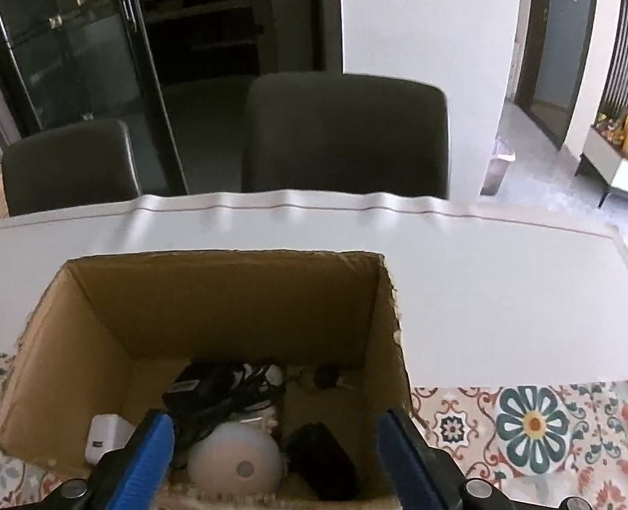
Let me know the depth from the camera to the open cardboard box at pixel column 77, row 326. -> 24.7 cm
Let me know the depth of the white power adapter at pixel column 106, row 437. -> 23.0 cm
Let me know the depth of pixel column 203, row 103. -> 270.3 cm
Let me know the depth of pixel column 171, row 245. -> 46.9 cm
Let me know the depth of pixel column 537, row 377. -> 32.7 cm
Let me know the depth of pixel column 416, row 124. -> 63.2 cm
